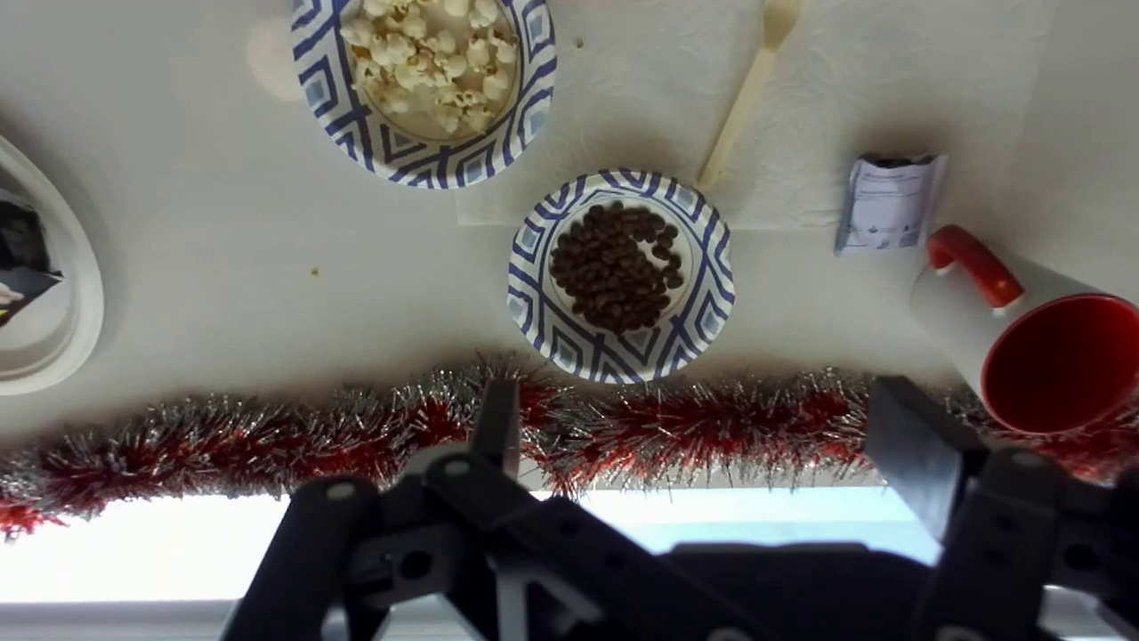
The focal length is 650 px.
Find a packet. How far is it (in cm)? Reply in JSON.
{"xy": [886, 209], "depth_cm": 41.8}
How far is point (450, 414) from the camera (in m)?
0.464
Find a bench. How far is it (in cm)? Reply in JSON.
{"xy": [222, 223], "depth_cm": 45.5}
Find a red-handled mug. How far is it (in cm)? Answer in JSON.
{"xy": [1001, 324], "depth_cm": 36.2}
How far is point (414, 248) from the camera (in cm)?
45.8
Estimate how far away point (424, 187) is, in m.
0.404
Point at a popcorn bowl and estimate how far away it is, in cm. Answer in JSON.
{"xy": [426, 166], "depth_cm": 40.2}
